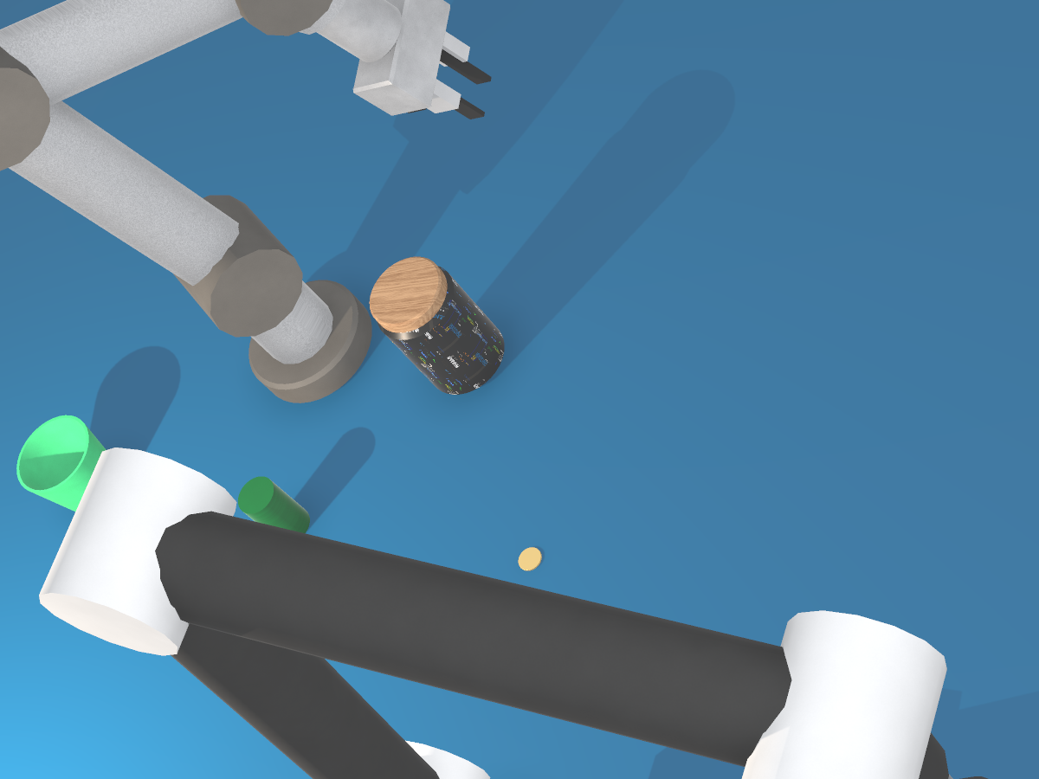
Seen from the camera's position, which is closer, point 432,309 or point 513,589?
point 513,589

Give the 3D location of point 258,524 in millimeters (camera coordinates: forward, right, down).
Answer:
(1176, -144, 75)

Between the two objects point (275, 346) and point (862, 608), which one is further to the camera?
point (275, 346)

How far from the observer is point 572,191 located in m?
2.057

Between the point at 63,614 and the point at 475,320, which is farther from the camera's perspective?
the point at 475,320

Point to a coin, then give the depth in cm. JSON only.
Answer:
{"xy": [530, 558], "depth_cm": 186.1}

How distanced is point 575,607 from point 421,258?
2.818 feet

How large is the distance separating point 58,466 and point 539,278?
1.737ft

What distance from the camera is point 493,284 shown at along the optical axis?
204.4cm

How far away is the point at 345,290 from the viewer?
208.2 cm

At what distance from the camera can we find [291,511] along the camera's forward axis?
77.69 inches

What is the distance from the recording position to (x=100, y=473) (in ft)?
3.912

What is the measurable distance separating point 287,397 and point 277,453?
5.5 centimetres

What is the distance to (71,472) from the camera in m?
2.149

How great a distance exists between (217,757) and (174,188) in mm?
511

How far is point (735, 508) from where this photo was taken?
1793 mm

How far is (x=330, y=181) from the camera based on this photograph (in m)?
2.220

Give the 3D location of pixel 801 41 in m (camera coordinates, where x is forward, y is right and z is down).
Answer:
(2.021, 0.268, -0.331)

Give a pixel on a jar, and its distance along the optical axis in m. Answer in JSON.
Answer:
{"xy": [436, 325], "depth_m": 1.903}
